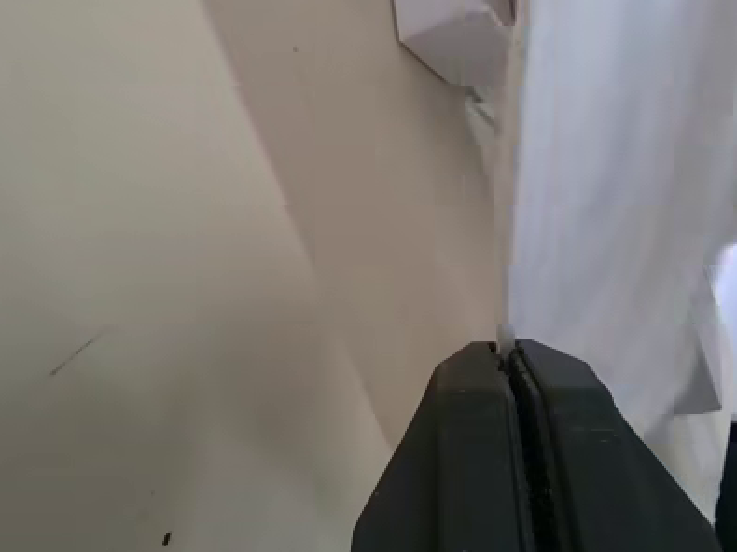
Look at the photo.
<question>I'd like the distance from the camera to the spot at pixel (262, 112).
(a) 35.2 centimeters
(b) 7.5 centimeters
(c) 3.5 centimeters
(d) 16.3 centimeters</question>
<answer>d</answer>
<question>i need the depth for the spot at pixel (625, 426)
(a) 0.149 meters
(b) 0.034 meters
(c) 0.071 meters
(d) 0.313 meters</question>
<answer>c</answer>
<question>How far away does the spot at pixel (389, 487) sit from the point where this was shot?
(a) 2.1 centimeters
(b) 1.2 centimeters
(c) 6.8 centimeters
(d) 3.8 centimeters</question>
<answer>c</answer>
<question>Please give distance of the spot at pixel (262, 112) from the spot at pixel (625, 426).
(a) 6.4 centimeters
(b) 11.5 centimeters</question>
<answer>b</answer>
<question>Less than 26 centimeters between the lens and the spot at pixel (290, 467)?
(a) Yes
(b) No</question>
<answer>a</answer>
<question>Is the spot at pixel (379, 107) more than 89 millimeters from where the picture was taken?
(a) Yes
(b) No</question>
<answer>a</answer>
